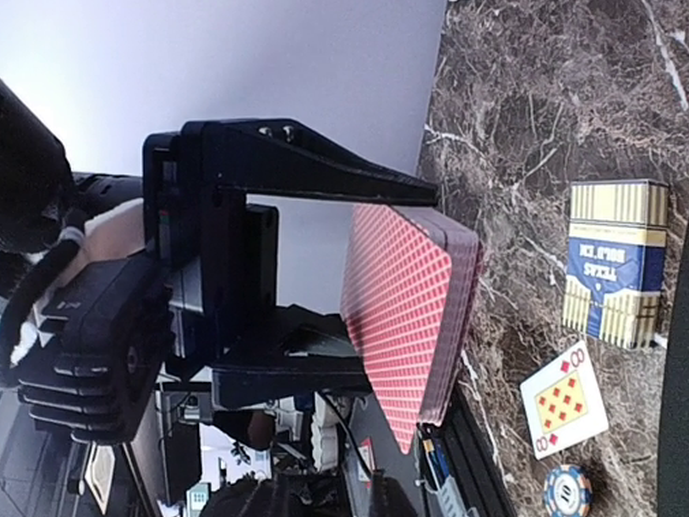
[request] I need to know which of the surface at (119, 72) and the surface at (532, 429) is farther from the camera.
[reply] the surface at (119, 72)
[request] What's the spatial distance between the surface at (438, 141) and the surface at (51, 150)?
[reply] 43.3 centimeters
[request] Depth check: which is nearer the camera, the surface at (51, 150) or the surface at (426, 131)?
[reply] the surface at (51, 150)
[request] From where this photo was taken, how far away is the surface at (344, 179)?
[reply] 15.0 centimeters
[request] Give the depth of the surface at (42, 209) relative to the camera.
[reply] 16.8 centimeters
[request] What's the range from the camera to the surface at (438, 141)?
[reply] 52.1 centimeters
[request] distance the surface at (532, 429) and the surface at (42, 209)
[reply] 34.9 centimeters
